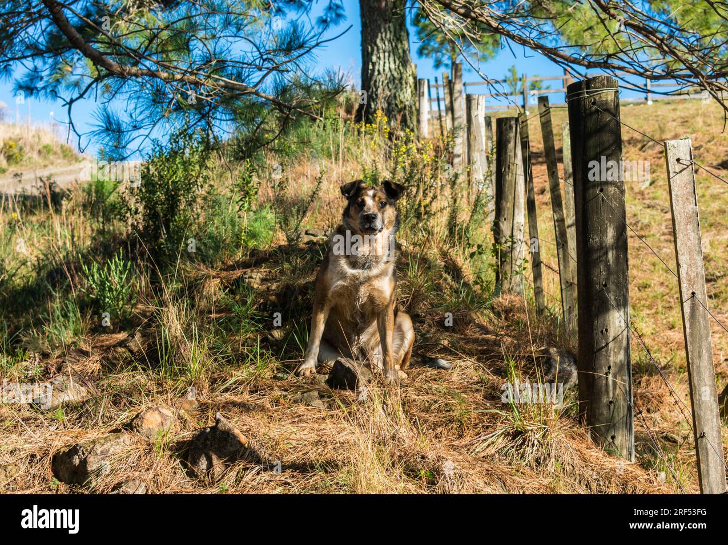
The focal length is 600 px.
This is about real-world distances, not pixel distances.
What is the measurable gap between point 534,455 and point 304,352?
7.71 feet

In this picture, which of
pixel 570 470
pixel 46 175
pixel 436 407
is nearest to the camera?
pixel 570 470

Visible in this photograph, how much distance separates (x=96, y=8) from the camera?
6467 millimetres

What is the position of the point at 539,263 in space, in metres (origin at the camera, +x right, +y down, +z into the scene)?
(1.82, -0.09, 6.22)

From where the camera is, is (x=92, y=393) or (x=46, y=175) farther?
(x=46, y=175)

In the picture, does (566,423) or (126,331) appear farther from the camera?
(126,331)

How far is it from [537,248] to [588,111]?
2315 millimetres

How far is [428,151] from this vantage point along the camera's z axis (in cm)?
862

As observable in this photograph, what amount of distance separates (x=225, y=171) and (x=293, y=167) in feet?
3.86

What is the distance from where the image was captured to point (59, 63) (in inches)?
251

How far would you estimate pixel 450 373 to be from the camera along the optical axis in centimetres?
522

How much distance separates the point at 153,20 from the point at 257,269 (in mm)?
2682

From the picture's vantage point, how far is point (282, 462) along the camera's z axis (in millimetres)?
3842

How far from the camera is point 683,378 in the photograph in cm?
650

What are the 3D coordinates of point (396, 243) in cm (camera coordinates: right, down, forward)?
(38, -33, 699)

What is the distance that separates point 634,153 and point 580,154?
1236cm

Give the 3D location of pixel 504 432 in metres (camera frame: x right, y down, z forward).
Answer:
(0.96, 1.09, 4.09)

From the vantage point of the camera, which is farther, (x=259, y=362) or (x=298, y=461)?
(x=259, y=362)

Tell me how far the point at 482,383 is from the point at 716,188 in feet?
33.4

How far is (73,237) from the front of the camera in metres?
8.01

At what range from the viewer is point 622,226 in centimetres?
403

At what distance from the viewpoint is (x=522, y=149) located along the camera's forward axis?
630cm

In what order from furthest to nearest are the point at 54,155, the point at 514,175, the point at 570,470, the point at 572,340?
the point at 54,155, the point at 514,175, the point at 572,340, the point at 570,470
